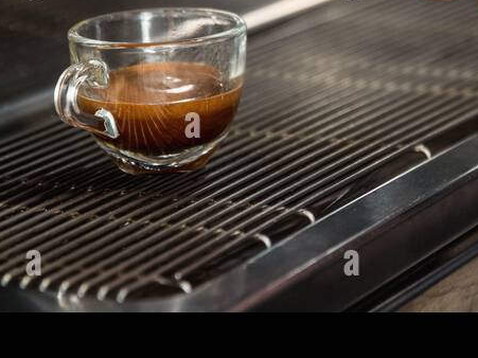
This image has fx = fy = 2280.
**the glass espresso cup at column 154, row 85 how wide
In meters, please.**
Around 0.058 m

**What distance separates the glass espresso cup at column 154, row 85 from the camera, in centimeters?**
Around 80.7 cm

